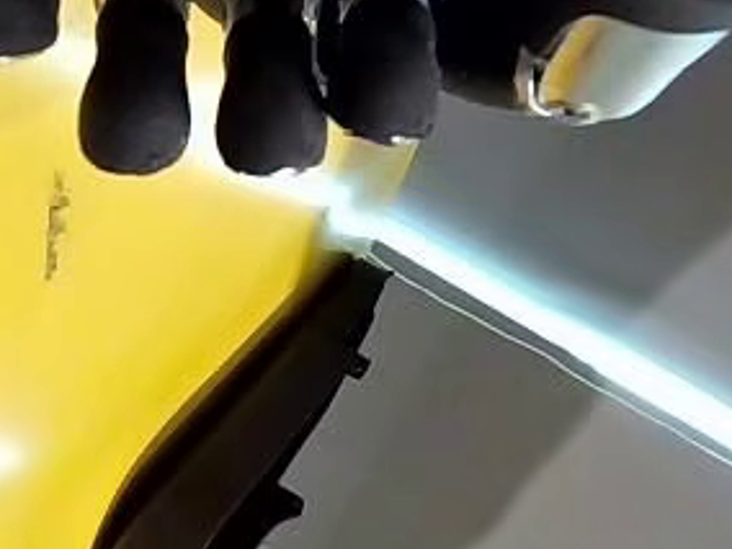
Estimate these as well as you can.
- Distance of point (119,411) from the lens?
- 332 millimetres
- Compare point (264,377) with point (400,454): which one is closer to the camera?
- Point (264,377)
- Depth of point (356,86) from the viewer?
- 110 millimetres
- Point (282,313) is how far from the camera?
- 465 millimetres
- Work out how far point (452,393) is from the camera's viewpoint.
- 1124 millimetres
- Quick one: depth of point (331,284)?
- 518 millimetres
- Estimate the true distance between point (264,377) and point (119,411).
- 122 millimetres
